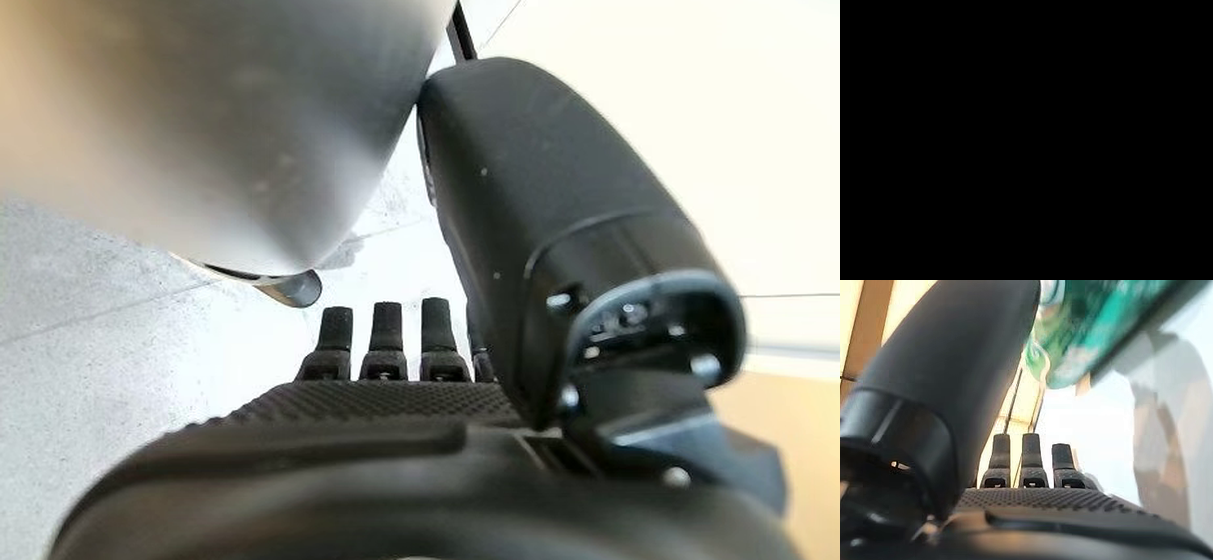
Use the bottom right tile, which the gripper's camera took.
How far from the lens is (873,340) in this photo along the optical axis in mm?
589

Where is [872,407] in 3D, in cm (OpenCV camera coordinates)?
(-3.1, -0.2, 4.7)

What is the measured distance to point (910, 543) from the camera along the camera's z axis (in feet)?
0.164

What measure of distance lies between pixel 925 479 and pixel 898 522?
0.010m

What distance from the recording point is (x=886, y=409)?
47 millimetres

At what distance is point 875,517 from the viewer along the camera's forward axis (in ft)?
0.153

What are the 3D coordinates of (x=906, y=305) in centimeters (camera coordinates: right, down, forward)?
(-29.2, -27.9, 57.7)

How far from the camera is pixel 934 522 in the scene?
5.5 cm

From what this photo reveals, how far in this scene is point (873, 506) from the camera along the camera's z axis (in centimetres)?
4.7

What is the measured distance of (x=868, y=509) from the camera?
0.047 metres

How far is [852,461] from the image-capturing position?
49 millimetres

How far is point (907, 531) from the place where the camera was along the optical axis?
0.049 meters

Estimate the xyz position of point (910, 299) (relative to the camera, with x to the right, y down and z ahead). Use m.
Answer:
(-0.280, -0.291, 0.574)
